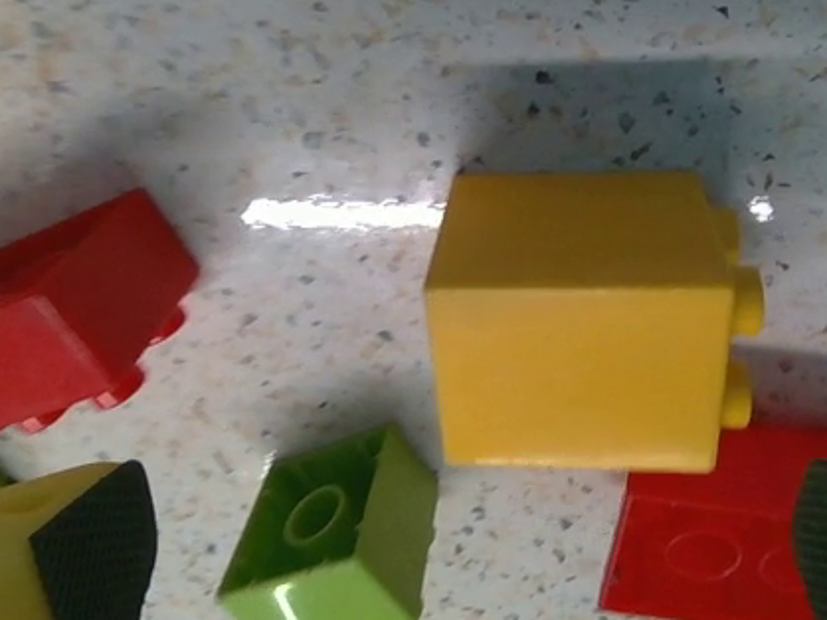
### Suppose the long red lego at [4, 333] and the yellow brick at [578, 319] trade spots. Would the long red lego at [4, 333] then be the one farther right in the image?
yes

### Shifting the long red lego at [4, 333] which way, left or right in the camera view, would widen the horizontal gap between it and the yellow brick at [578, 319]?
left

